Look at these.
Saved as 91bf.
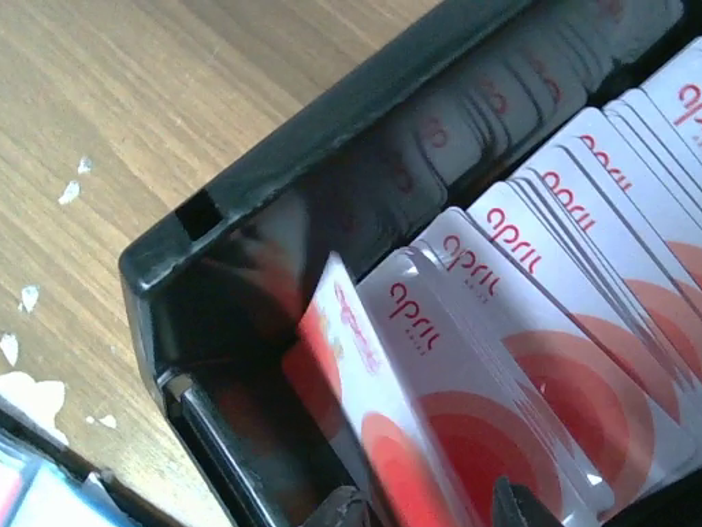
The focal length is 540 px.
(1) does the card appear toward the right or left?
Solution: right
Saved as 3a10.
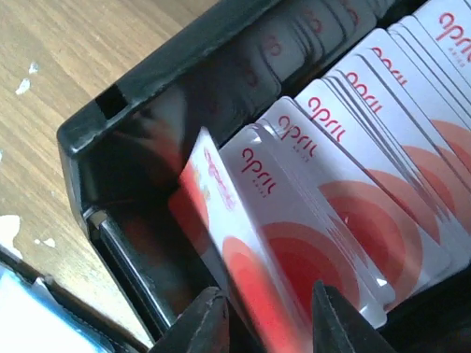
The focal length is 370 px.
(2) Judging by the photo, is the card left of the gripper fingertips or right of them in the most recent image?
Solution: right
